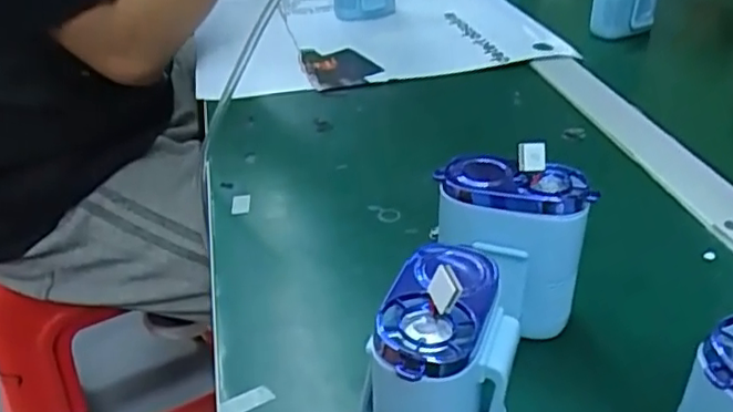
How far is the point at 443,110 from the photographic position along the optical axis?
64.1cm

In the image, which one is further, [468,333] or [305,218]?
[305,218]

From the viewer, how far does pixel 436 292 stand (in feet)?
0.79

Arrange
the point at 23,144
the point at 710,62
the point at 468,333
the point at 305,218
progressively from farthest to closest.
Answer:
the point at 710,62 > the point at 23,144 > the point at 305,218 > the point at 468,333

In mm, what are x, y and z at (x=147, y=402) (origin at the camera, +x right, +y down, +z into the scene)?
(-402, 361, 1280)

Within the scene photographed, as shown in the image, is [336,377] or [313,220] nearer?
[336,377]

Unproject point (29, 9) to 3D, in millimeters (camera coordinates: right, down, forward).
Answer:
(-303, -177, 627)

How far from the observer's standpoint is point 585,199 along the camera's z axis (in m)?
0.31

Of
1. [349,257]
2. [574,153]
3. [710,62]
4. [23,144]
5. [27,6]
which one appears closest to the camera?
[349,257]

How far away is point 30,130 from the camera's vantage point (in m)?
0.72

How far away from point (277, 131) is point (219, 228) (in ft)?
0.44

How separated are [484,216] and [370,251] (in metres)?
0.10

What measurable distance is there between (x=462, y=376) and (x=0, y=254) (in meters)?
0.68

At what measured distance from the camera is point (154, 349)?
1.40 metres

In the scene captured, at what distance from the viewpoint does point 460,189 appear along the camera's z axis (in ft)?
1.05

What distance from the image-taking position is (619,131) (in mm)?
671

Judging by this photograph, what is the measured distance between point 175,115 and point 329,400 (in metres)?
0.64

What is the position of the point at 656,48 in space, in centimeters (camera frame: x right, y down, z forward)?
(58.7, -32.0, 141.2)

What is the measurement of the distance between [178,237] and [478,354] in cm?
55.6

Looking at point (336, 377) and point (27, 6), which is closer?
point (336, 377)

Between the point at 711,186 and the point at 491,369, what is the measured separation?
477 millimetres

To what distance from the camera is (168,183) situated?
0.77m

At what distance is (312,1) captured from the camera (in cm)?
80.5
